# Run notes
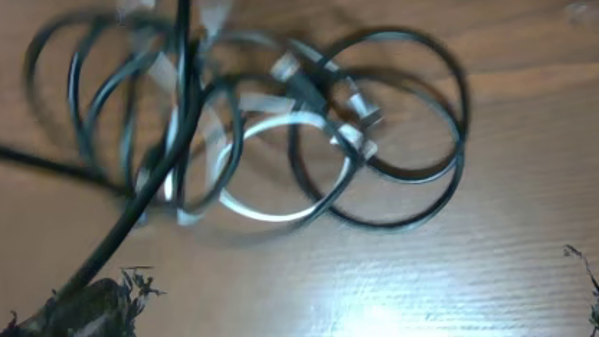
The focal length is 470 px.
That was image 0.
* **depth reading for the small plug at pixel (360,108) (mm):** 301
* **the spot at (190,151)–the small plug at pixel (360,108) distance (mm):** 129
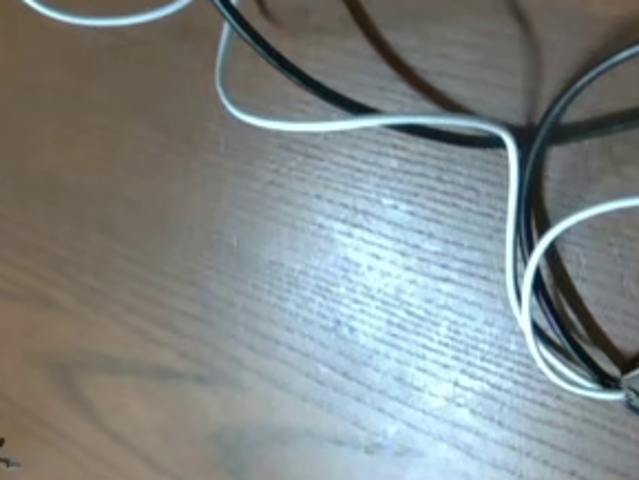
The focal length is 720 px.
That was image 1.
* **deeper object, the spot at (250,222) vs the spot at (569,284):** spot at (250,222)
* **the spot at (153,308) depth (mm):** 322
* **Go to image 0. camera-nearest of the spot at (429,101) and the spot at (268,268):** spot at (429,101)
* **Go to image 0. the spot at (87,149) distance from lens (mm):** 379
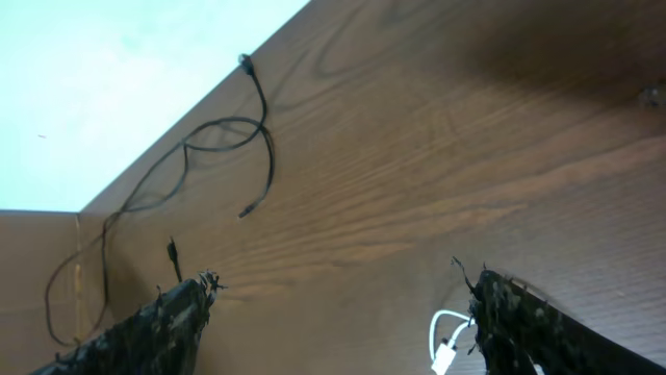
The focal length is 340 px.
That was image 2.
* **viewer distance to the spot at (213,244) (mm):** 528
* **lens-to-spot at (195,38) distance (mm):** 467
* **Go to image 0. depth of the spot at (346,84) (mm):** 303
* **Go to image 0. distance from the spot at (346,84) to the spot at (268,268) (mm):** 139
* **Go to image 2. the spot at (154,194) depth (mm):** 652
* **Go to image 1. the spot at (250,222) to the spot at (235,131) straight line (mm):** 37
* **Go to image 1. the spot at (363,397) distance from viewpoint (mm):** 297
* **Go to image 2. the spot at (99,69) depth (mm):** 475
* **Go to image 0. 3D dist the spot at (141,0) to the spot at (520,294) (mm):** 330
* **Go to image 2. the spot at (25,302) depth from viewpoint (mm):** 742
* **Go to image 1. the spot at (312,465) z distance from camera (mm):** 321
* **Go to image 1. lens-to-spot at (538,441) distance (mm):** 275
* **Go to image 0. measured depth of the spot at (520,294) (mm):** 277
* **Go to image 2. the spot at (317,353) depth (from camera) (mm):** 391
